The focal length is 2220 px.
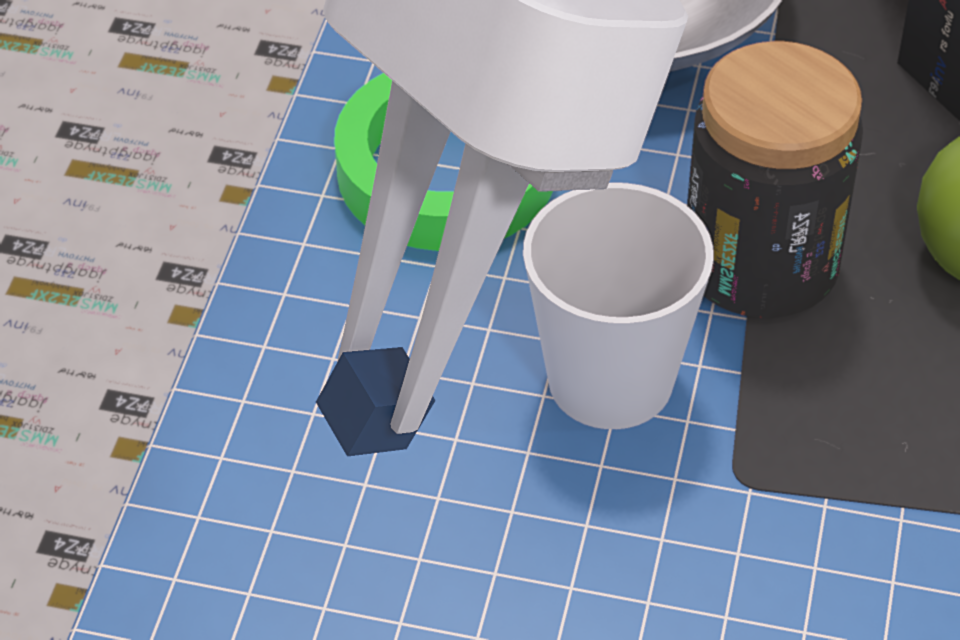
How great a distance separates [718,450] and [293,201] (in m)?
0.25

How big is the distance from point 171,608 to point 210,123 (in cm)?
139.0

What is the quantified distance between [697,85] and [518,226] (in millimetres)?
135

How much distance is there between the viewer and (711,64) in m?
1.13

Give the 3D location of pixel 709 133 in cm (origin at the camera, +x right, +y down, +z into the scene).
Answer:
(9.9, -8.1, 95.9)

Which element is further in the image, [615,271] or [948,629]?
[615,271]

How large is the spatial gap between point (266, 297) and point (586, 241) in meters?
0.16

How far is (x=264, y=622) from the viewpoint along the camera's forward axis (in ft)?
3.00

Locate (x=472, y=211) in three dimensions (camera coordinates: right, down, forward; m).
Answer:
(-0.002, -0.028, 0.576)

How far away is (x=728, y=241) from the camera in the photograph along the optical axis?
981mm

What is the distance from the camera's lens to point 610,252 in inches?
38.54

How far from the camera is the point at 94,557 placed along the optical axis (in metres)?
1.92

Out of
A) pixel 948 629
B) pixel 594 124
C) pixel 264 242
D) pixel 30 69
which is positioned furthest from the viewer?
pixel 30 69

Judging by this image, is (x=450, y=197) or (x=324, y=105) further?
(x=324, y=105)

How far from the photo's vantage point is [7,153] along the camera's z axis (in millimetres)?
2239

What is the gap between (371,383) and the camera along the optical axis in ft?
2.02

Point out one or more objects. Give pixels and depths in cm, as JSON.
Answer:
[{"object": "jar", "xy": [775, 175], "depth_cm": 94.4}]

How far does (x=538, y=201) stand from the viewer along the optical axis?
41.58 inches
